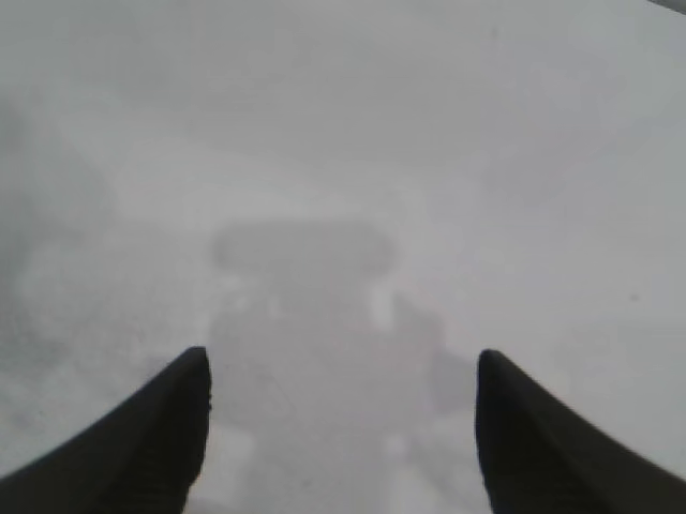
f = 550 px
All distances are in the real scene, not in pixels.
The estimated distance from pixel (x=600, y=270) to pixel (x=144, y=41) is 25.0 cm.
From the viewpoint of this photo, pixel (x=144, y=41) is 26.8 cm away.
From where the picture was taken, pixel (x=14, y=331) is about 24.8 cm away.
The camera is separated from pixel (x=447, y=468) by 25.7 cm.
Seen from the camera, pixel (x=333, y=56) lies at a depth of 27.5 cm.
As the crow flies, pixel (x=42, y=281) to pixel (x=447, y=468) is 20.5 cm.
Along the camera's viewing axis, pixel (x=600, y=270) is 27.4 cm out.
